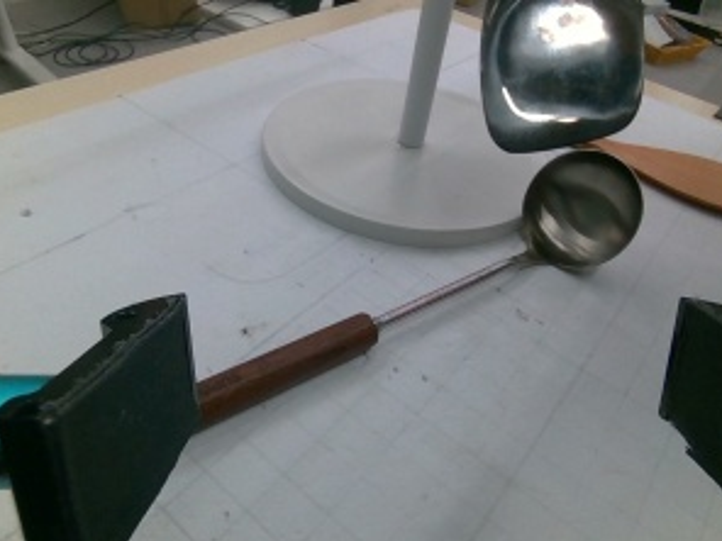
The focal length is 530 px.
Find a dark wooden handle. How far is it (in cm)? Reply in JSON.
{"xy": [252, 383], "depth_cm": 22.1}
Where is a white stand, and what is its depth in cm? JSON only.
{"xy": [420, 188], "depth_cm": 34.4}
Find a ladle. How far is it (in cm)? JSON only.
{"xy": [581, 201], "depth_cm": 30.8}
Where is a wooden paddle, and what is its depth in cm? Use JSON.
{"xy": [693, 176], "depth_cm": 40.7}
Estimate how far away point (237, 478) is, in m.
0.205
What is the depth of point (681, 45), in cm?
229.7
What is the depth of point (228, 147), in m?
0.371
